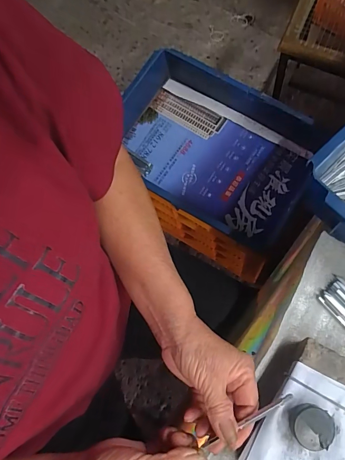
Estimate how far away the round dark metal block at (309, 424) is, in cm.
33.3
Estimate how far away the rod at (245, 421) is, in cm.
29.7
